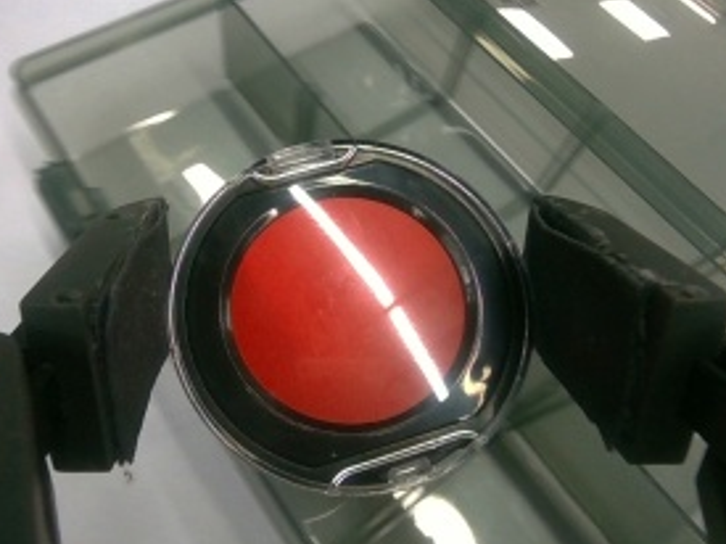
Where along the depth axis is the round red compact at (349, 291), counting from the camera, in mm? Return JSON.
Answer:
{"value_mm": 87}
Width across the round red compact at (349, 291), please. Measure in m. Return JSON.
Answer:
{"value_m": 0.054}
